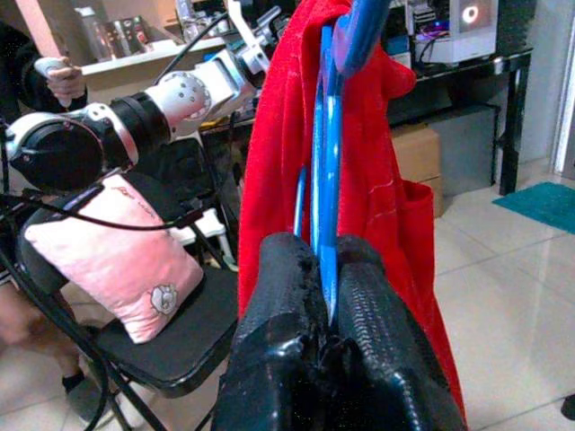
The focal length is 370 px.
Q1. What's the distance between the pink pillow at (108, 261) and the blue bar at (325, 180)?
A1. about 86.2 cm

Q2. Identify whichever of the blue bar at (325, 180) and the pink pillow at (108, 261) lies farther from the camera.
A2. the pink pillow

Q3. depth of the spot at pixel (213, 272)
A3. about 106.2 cm

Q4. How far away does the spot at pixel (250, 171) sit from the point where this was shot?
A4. about 14.4 cm

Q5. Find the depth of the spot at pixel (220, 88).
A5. about 40.5 cm

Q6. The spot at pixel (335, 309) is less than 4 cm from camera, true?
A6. no

